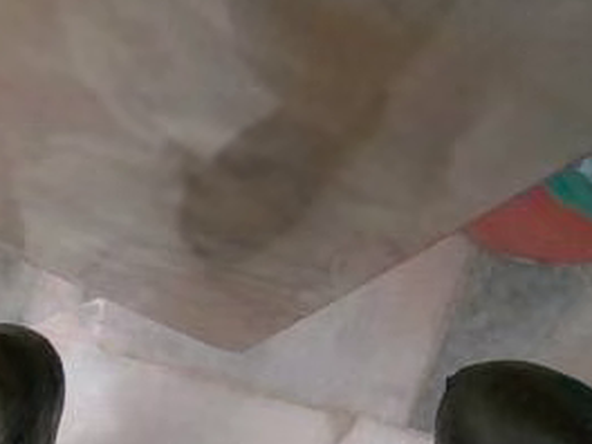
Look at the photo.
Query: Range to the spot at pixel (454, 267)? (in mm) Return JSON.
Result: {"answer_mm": 666}
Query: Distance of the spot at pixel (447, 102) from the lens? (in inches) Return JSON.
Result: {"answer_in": 4.6}
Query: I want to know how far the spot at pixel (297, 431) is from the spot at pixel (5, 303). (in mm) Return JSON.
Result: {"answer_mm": 225}
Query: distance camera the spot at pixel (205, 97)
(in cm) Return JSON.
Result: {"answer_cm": 14.1}
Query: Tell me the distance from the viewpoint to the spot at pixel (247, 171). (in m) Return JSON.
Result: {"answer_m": 0.166}
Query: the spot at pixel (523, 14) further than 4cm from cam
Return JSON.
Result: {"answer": true}
